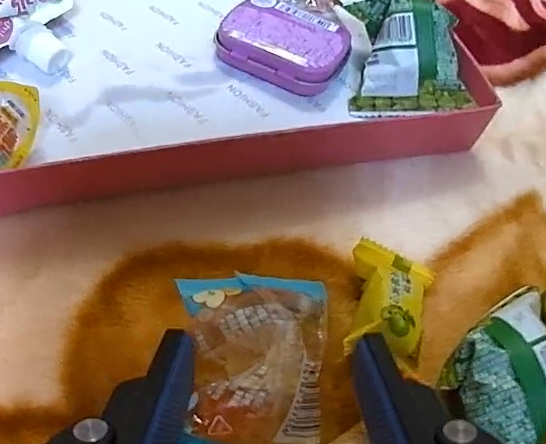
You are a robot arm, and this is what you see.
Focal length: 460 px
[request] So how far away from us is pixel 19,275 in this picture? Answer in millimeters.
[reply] About 140mm from the camera.
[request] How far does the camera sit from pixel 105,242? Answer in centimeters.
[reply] 15.2cm or so.
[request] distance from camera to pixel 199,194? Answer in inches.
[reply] Roughly 6.6in from the viewpoint.
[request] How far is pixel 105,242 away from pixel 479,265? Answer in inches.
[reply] I'd say 5.7in.
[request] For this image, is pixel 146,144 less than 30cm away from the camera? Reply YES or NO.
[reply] YES
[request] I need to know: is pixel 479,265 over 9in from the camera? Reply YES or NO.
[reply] NO
